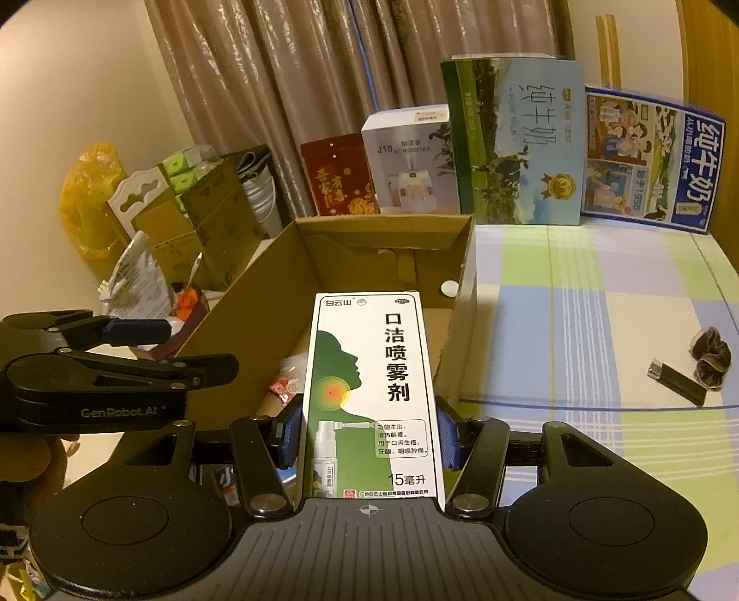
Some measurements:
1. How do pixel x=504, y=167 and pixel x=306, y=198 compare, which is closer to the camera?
Looks like pixel x=504, y=167.
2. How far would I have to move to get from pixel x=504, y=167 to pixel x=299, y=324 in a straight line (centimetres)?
Straight line: 37.1 cm.
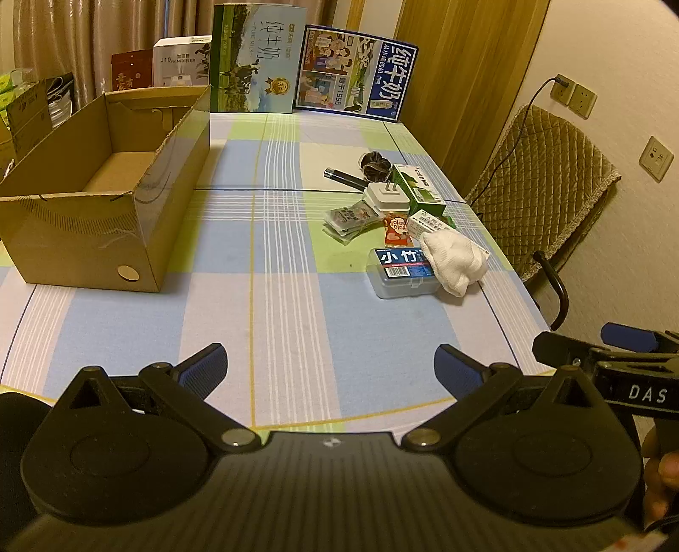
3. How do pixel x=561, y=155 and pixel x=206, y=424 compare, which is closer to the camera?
Looks like pixel x=206, y=424.
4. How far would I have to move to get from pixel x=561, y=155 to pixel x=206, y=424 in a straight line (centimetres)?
Straight line: 98.7 cm.
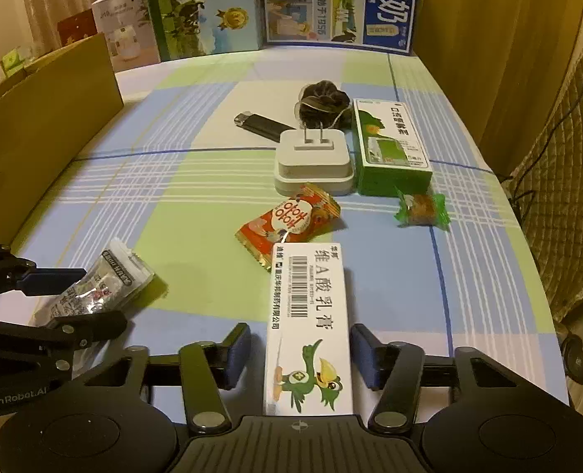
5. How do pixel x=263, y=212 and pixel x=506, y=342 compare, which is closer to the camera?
Looks like pixel x=506, y=342.
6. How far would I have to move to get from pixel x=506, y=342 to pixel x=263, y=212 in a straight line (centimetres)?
Straight line: 19.6 cm.
